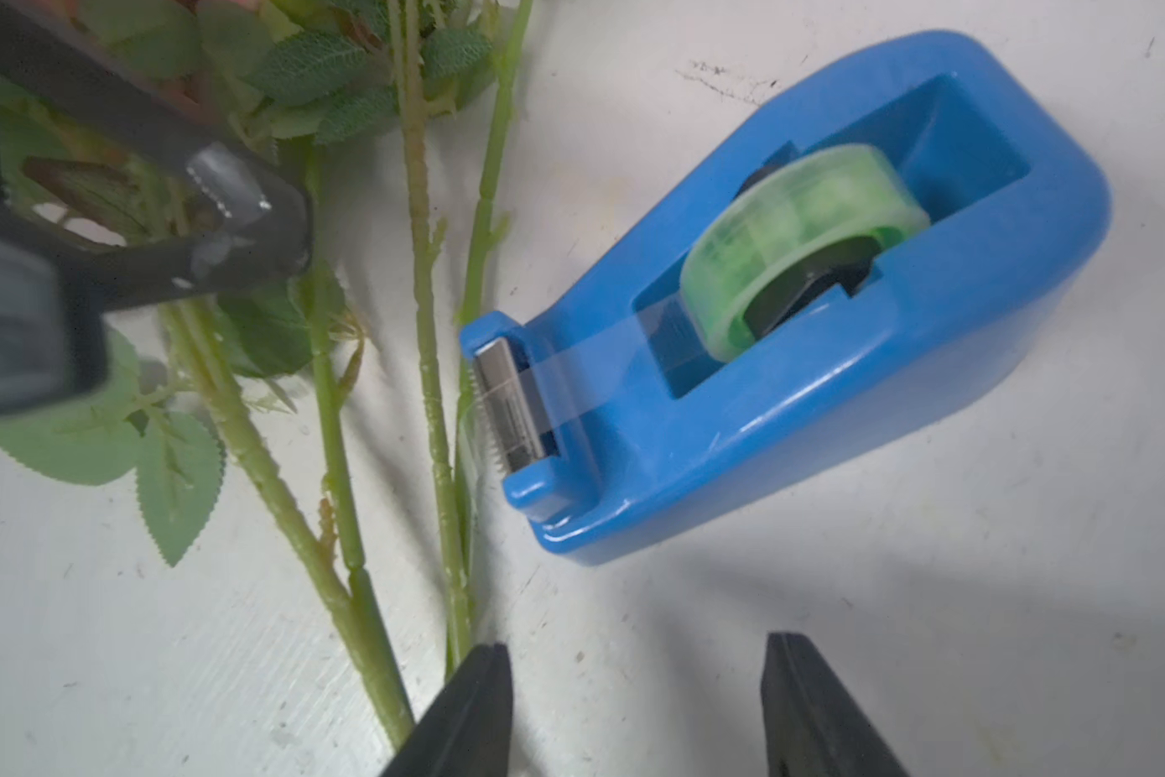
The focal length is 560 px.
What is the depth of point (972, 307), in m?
0.087
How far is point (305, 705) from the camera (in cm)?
13.9
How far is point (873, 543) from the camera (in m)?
0.118
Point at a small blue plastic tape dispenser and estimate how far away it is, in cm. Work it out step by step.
Pixel: (837, 284)
Endpoints: (522, 512), (1050, 117)
Apparent size = sqrt((1050 - 522)^2 + (512 - 117)^2) = 659 px
Real size ≈ 10.9 cm
Distance from the camera = focal length * real size / apparent size = 560 * 10.9 / 659 = 9.3 cm
